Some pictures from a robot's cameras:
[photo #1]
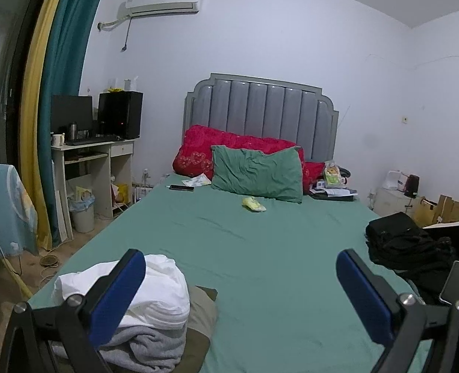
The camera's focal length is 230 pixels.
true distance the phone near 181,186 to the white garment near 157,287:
1.15 meters
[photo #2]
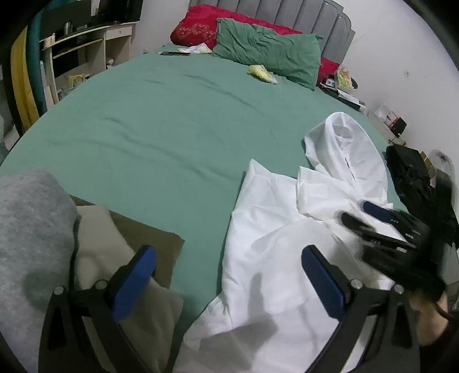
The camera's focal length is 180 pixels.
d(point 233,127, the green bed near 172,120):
0.12 meters
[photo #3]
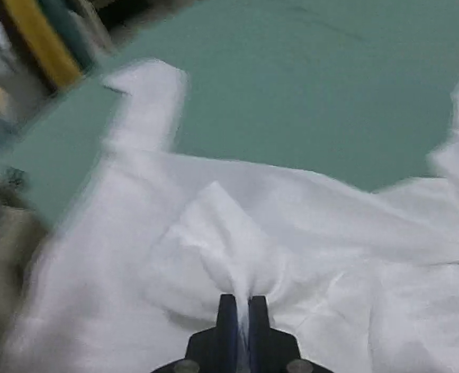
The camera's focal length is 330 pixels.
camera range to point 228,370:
0.08 meters
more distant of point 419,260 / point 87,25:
point 87,25
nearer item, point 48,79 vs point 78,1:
point 78,1
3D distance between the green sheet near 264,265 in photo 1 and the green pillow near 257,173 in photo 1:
0.82 meters
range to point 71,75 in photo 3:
1.41 meters
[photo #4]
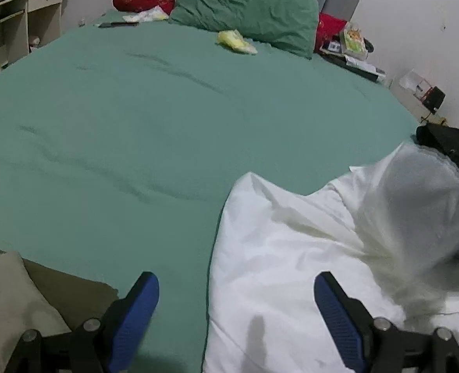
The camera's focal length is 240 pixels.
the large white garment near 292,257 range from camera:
0.21 meters
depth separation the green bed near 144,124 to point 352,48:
0.67 meters
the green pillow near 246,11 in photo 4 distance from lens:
0.75 meters
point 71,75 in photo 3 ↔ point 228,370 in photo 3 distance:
1.67 meters
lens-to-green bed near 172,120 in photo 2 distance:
0.29 meters
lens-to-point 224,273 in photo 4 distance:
0.18 meters
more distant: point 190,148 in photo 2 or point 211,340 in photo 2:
point 190,148 in photo 2
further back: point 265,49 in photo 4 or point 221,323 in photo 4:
point 265,49 in photo 4
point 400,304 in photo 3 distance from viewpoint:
0.11 meters
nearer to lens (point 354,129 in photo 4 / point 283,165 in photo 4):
point 283,165 in photo 4
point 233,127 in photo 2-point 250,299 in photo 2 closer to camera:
point 250,299 in photo 2
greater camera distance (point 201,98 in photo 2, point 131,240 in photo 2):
point 201,98 in photo 2
